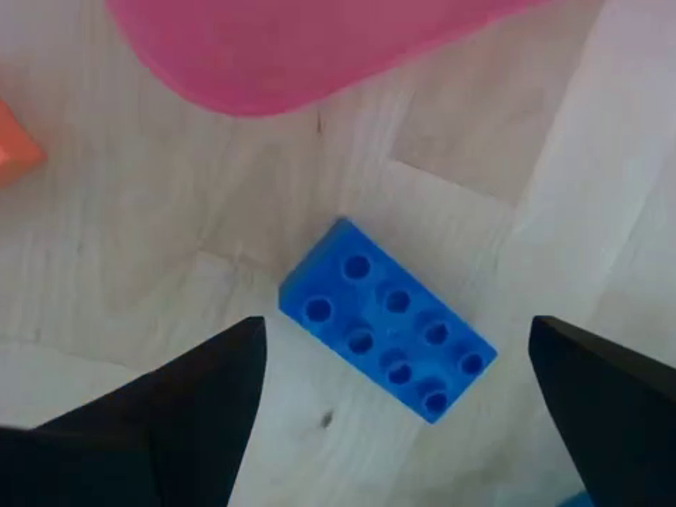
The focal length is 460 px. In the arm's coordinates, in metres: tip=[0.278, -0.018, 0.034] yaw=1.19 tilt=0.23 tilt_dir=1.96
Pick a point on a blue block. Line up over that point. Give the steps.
Blue block: at (386, 338)
Where the gripper would land: (382, 311)
Offset right in the picture ≈ 0.001 m
Offset up in the picture ≈ -0.008 m
Picture right, in the arm's axes = (cos(yaw), sin(yaw)) = (cos(1.19), sin(1.19)) = (0.372, 0.928)
Picture up, in the arm's axes = (-sin(yaw), cos(yaw)) = (-0.928, 0.372)
Move = offset right × picture right + offset up × picture up = 0.001 × (0.372, 0.928) + (-0.008) × (-0.928, 0.372) = (0.008, -0.002) m
Target = tip + move = (0.278, -0.018) + (0.008, -0.002) = (0.286, -0.020) m
Distance to move = √(0.008² + (-0.002)²) = 0.008 m
Already lined up (within 0.02 m)? 0.008 < 0.02, so yes
